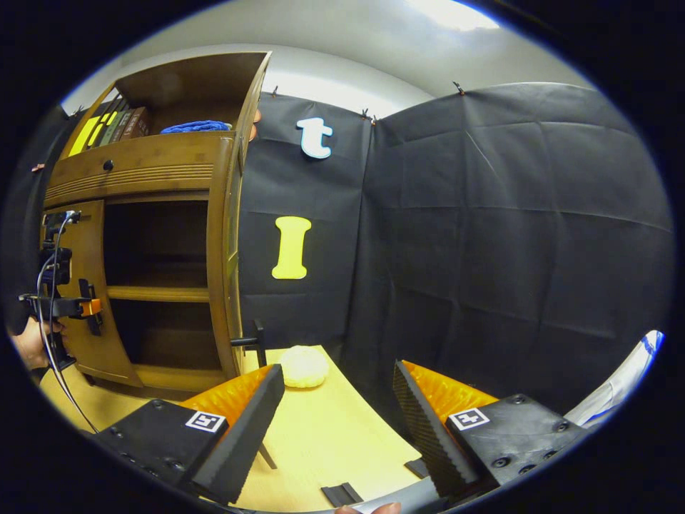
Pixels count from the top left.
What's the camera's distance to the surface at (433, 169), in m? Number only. 0.763
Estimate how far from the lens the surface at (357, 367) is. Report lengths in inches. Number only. 44.0
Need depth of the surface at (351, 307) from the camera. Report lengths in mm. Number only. 1194
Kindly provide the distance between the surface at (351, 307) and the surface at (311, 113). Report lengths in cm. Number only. 117.7
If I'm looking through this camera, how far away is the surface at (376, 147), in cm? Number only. 105.3
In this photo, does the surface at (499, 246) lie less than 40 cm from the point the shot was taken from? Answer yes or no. no
